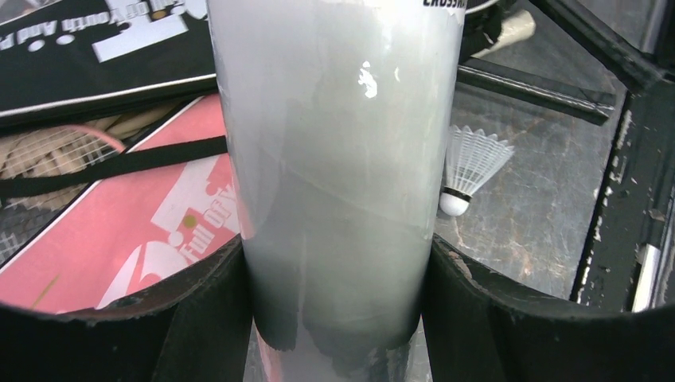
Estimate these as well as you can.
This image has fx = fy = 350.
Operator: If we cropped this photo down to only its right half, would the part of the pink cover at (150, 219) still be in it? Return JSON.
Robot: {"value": "no"}
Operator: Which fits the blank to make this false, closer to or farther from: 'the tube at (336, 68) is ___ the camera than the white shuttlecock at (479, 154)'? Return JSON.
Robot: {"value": "farther from"}
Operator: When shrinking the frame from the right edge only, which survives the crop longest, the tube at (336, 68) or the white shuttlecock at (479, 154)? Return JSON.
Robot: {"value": "the tube"}
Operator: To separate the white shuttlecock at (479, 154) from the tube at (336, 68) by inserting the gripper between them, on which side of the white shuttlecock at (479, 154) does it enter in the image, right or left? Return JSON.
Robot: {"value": "left"}
